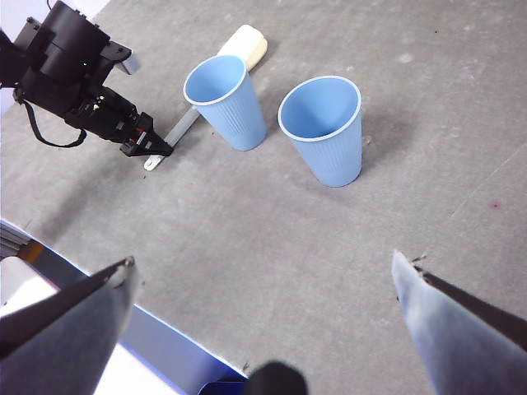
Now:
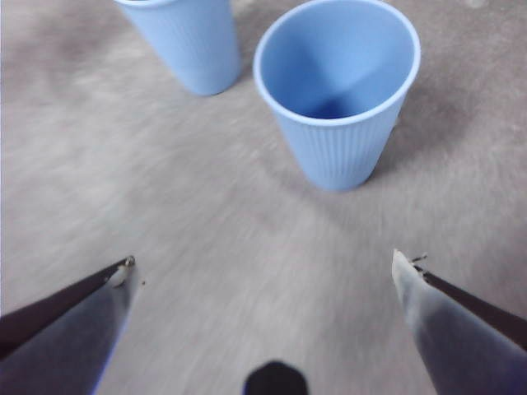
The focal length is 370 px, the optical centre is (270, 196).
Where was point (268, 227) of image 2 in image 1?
[303, 216]
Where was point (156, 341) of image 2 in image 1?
[247, 294]
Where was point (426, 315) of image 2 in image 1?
on the gripper
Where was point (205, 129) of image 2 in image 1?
[252, 169]
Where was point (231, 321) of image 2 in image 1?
[291, 272]
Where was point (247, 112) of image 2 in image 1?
[276, 153]
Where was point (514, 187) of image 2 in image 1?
[447, 160]
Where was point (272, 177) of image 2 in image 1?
[300, 187]
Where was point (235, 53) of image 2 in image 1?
[263, 120]
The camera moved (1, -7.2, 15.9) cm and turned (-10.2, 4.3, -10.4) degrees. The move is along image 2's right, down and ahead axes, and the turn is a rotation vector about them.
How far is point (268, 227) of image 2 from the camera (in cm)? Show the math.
Match in image 1: (303, 216)
Lens distortion: small
With the camera's turn undone = (303, 216) rotated by (10.2, -4.3, 10.4) degrees = (277, 153)
Disparity in y = 153 - 227 = -74 px
Pixels from centre = 153 - 196 = -43 px
Depth = (focal length * move down - pixels from centre * move ahead) / disparity = (370 * (-7.2) - (-43) * 15.9) / (-74) = (-2664 - (-683.7)) / (-74) = -1980.3 / (-74) = 26.8 cm
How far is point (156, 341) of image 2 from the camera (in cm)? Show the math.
Match in image 1: (247, 294)
Lens distortion: small
With the camera's turn undone = (247, 294) rotated by (10.2, -4.3, 10.4) degrees = (209, 219)
Disparity in y = 219 - 341 = -122 px
Pixels from centre = 219 - 196 = 23 px
Depth = (focal length * move down - pixels from centre * move ahead) / disparity = (370 * (-7.2) - 23 * 15.9) / (-122) = (-2664 - 365.7) / (-122) = -3029.7 / (-122) = 24.8 cm
